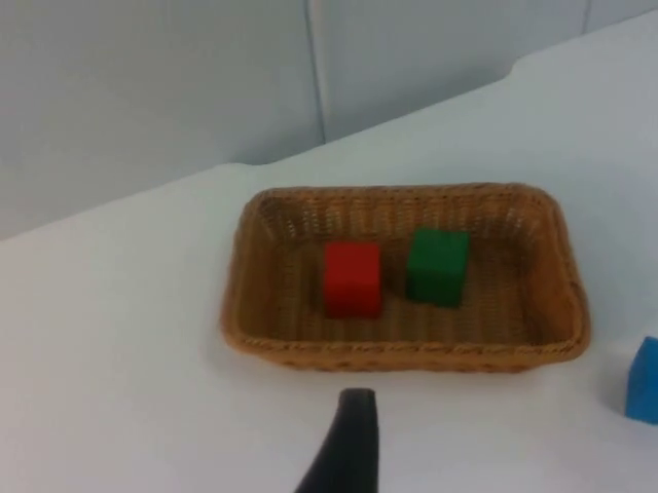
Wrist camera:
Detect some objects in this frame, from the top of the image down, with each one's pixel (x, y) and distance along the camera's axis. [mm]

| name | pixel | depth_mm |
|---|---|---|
| green block | [436, 268] | 537 |
| red block | [352, 287] | 536 |
| brown wicker basket | [524, 307] | 565 |

